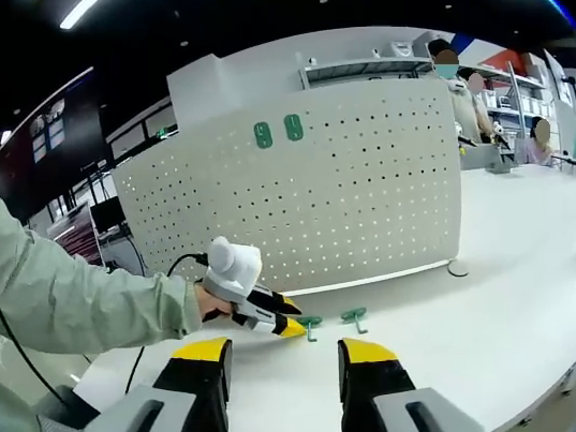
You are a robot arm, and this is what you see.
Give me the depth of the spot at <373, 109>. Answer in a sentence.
The camera is separated from the spot at <373, 109> by 32.3 cm.
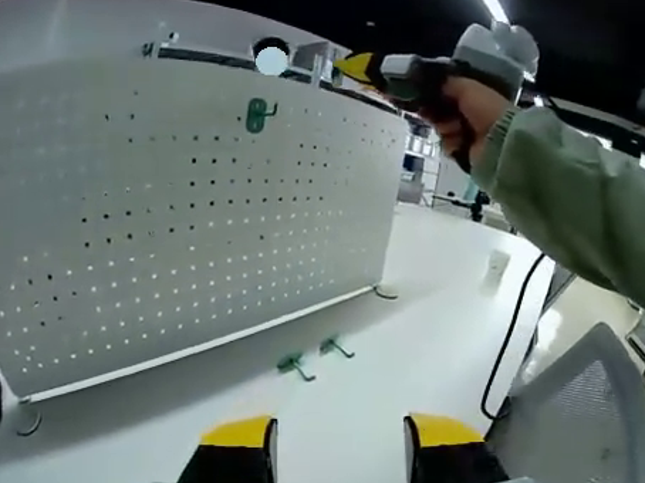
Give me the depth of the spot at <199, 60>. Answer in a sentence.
The camera is separated from the spot at <199, 60> by 205.5 cm.
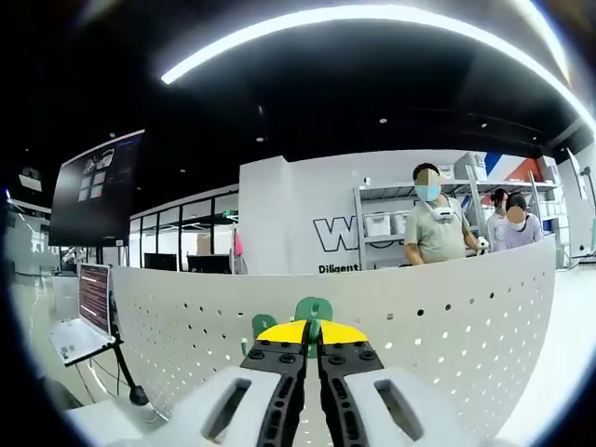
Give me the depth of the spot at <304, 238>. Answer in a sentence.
The camera is separated from the spot at <304, 238> by 271.7 cm.
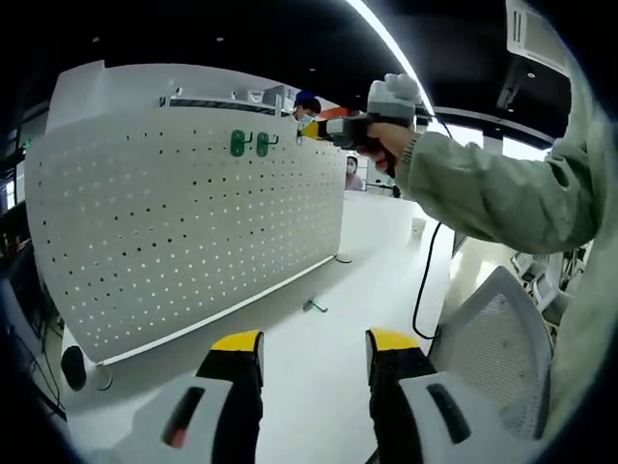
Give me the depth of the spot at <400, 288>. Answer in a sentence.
The camera is separated from the spot at <400, 288> by 48.0 cm.
